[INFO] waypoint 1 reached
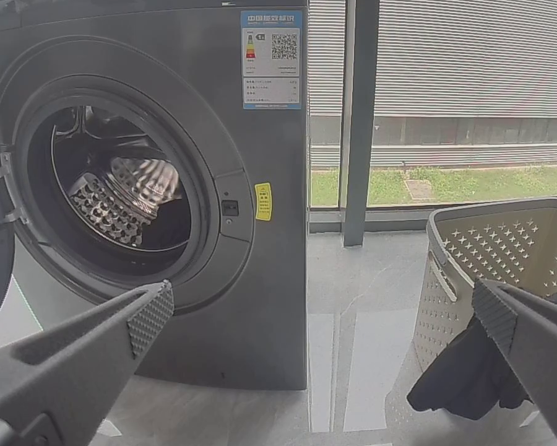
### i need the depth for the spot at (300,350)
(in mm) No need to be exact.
591mm

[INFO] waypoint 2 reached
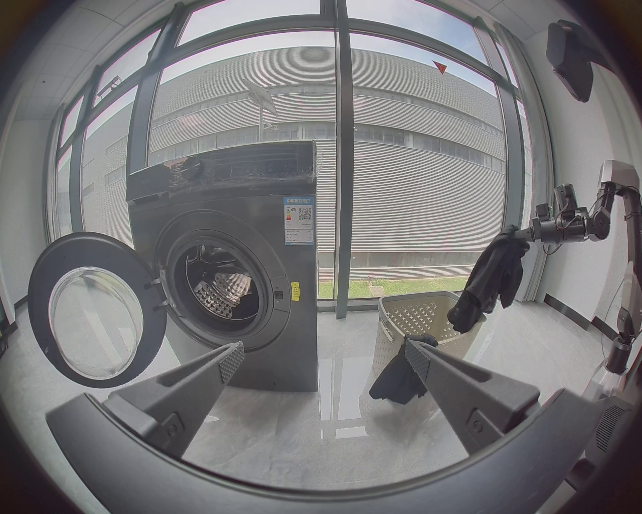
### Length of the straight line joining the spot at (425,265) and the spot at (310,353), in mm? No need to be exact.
1036mm

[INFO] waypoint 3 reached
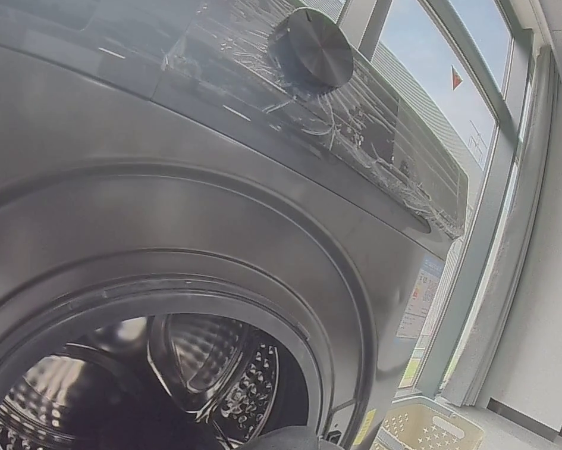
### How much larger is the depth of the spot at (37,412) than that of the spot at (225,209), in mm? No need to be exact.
157mm

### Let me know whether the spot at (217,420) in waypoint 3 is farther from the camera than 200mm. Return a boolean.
true

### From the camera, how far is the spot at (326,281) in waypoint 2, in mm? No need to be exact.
1131mm

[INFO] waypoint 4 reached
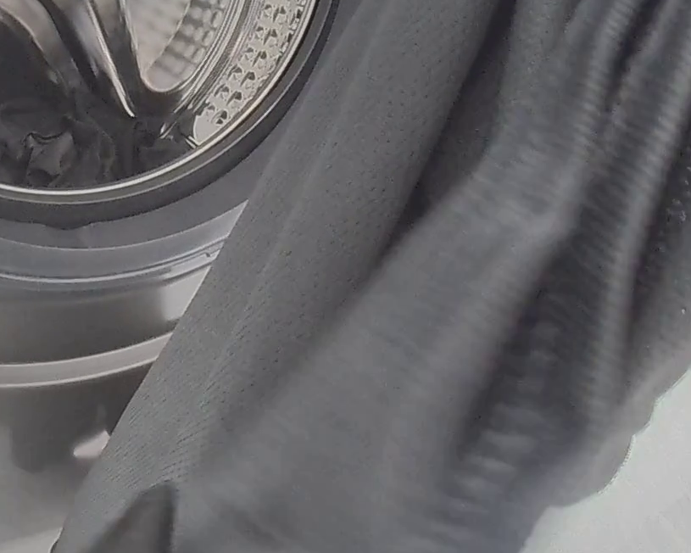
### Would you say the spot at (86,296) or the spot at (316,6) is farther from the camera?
the spot at (316,6)

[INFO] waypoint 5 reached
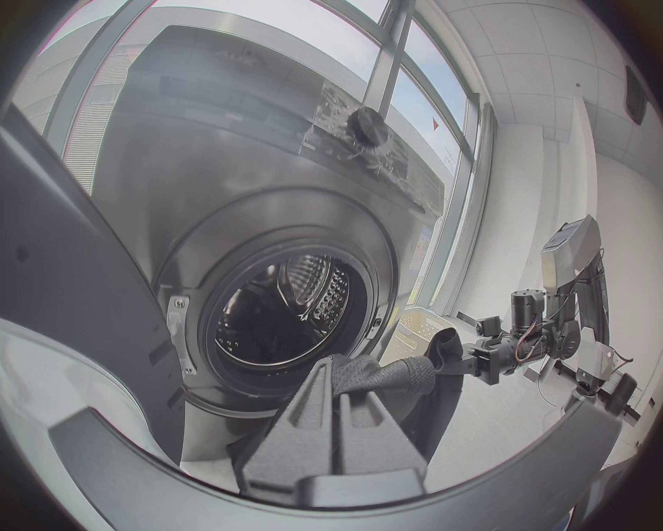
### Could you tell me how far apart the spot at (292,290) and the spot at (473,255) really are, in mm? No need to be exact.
2233mm

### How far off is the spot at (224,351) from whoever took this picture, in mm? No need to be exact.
289mm

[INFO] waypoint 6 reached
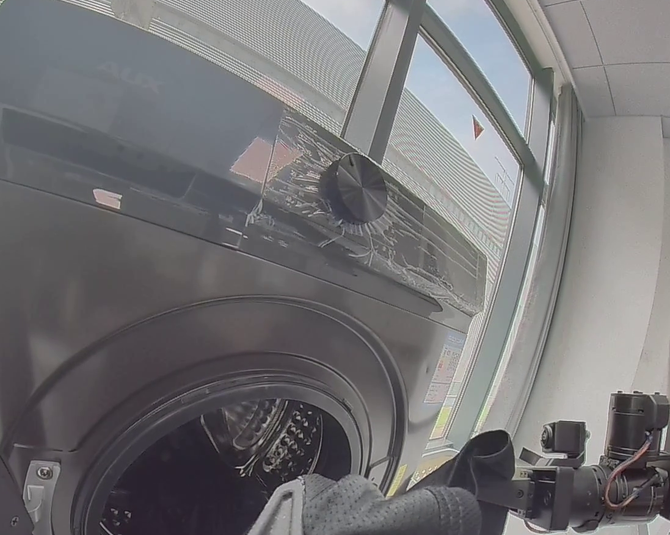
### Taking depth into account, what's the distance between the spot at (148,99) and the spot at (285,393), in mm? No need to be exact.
243mm

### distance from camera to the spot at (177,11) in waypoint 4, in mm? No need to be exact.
416mm

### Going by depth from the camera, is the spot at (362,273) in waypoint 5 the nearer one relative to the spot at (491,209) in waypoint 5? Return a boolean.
true

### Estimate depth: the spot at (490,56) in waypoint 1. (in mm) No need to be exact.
807mm

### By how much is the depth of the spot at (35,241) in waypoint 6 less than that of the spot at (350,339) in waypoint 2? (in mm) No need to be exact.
767mm

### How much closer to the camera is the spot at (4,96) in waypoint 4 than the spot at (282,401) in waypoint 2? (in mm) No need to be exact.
217mm

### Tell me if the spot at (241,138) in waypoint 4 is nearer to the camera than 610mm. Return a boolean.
true

